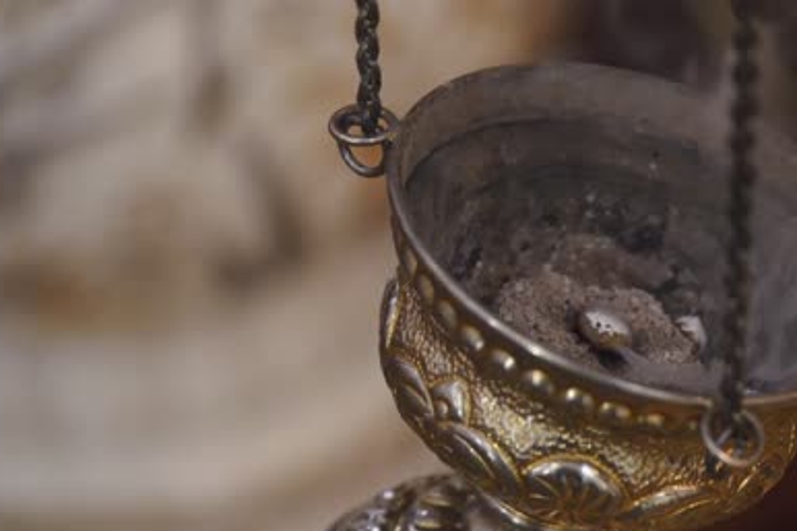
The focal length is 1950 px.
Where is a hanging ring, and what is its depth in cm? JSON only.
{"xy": [362, 141], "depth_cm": 38.5}
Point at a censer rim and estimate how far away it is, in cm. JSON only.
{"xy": [597, 377], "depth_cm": 34.4}
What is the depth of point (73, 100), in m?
0.559
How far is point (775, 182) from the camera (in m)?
0.408
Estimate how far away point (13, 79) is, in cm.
55.1
